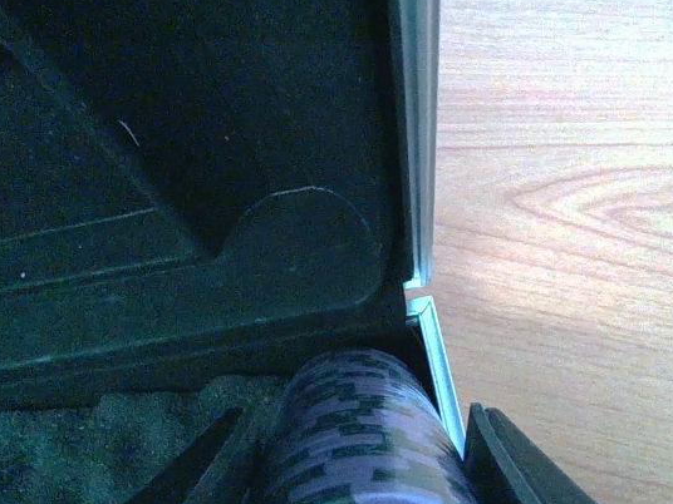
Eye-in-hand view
[request] Going by depth from the camera, is the spot at (345, 340) the nearer one relative to the spot at (152, 493)?
Options: Yes | No
[reply] No
[request] Estimate, in the real 3D scene, the distance from the spot at (177, 428) to the spot at (275, 238).
Options: 30 millimetres | 61 millimetres
[reply] 61 millimetres
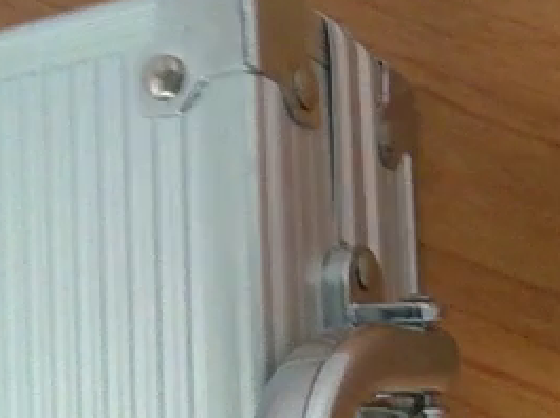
[request] Estimate, in the real 3D scene, the distance from the spot at (461, 3) to the spot at (206, 140).
Options: 141 millimetres | 76 millimetres
[reply] 76 millimetres
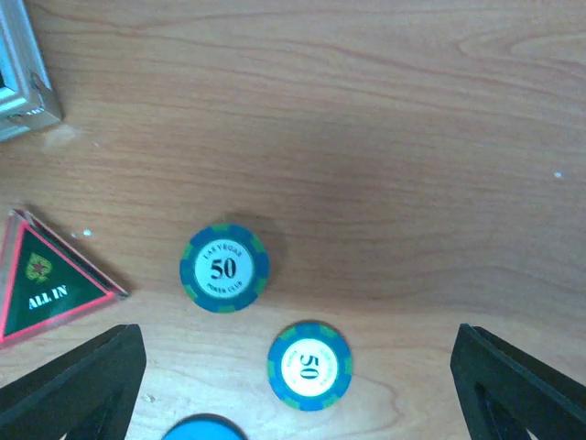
[request] Estimate, in the real 3D scene, the distance from the spot at (515, 195) to the spot at (300, 214).
Options: 105 millimetres | 52 millimetres | 213 millimetres | 432 millimetres
[reply] 105 millimetres
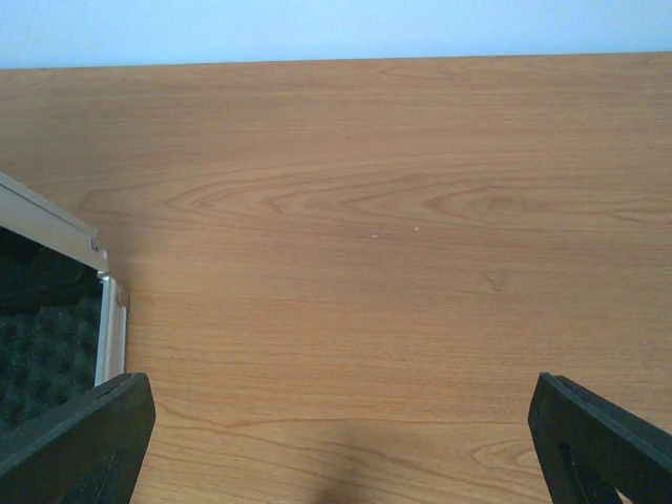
[request] Estimate, in the real 3D scene, the distance from the spot at (382, 133) to the spot at (243, 101).
Options: 159 millimetres | 79 millimetres
[reply] 159 millimetres
